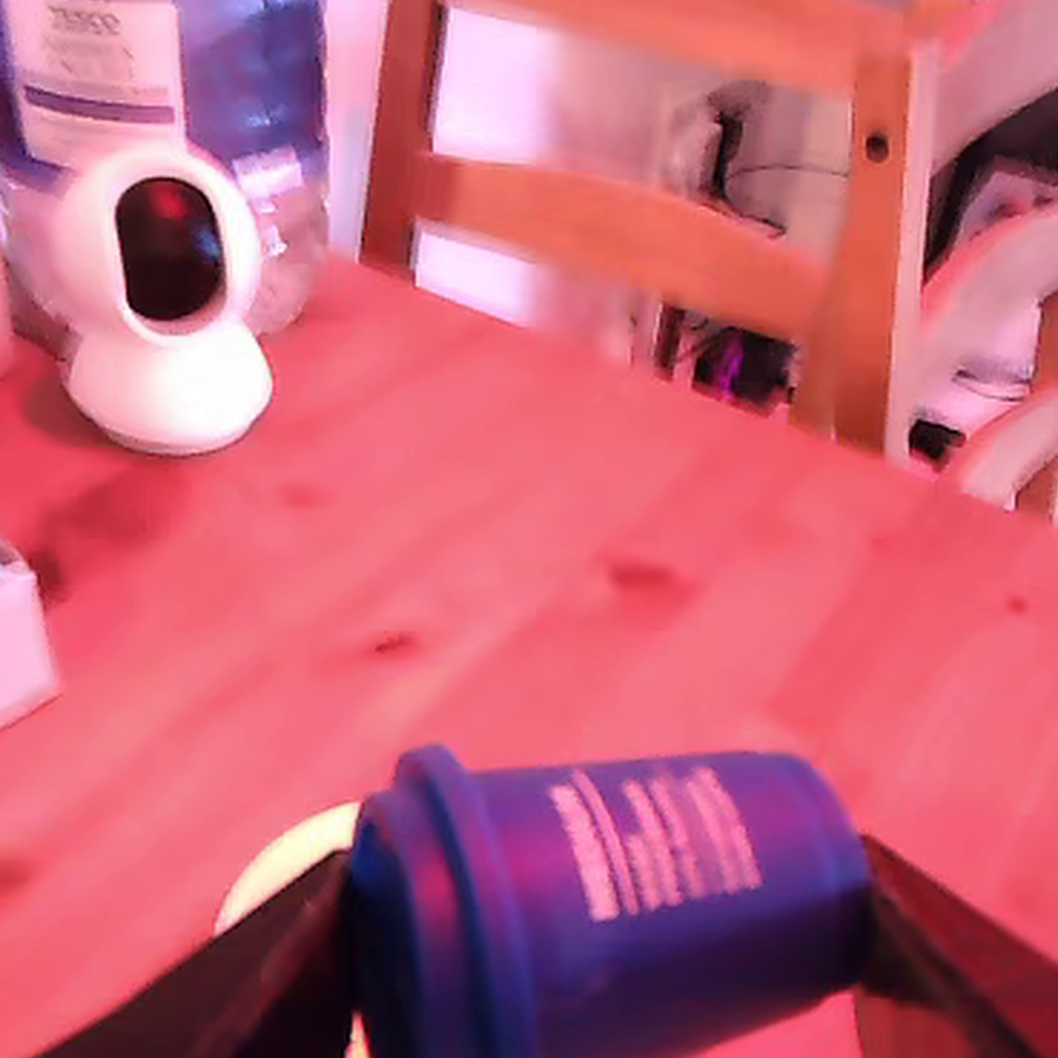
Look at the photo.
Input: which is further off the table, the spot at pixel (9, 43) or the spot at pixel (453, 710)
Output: spot at pixel (9, 43)
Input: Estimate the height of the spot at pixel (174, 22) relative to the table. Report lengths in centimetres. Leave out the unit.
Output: 15.2
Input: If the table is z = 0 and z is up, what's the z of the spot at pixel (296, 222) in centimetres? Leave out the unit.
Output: 5.7
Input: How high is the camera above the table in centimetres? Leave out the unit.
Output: 30.9
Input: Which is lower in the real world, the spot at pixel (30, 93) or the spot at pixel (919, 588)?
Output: spot at pixel (919, 588)
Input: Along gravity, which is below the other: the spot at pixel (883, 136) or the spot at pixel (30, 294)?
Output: spot at pixel (30, 294)
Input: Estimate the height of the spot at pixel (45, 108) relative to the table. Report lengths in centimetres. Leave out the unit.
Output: 11.3
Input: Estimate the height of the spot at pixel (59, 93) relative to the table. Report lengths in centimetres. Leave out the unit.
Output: 12.1
